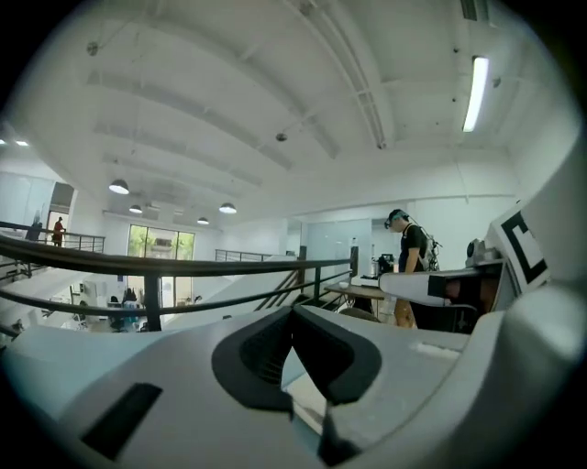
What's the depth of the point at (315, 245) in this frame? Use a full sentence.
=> The depth of the point at (315, 245) is 5.29m.
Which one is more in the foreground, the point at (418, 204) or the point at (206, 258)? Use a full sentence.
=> When the point at (418, 204) and the point at (206, 258) are compared by distance to the camera, the closer is the point at (418, 204).
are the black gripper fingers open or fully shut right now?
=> They're partly open, with a gap between them that widens toward the bottom of the frame.
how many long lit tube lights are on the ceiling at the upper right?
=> just one
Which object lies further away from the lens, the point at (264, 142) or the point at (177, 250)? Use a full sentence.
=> Of the point at (264, 142) and the point at (177, 250), the more remote from the camera is the point at (177, 250).
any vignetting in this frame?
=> Yes, the corners go black from the wide fisheye-style lens.
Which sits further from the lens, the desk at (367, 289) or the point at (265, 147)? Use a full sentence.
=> In this photo, of the point at (265, 147) and the desk at (367, 289), the more distant one is the point at (265, 147).
